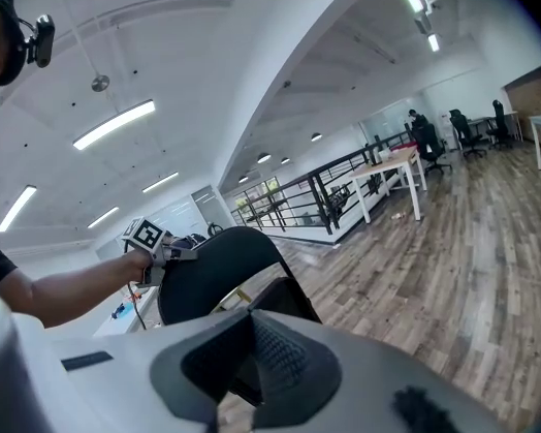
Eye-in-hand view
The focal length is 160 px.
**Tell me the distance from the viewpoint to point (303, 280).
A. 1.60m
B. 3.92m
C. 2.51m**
A. 1.60m

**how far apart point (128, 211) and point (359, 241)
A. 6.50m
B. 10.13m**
A. 6.50m

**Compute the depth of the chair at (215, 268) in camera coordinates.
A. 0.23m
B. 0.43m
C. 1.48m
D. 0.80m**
B. 0.43m

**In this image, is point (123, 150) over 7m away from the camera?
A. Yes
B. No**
B. No

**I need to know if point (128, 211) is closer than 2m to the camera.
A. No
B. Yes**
A. No

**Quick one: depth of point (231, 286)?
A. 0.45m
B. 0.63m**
A. 0.45m

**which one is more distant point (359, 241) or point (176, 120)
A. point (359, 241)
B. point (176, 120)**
B. point (176, 120)

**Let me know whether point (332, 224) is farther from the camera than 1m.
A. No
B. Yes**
B. Yes

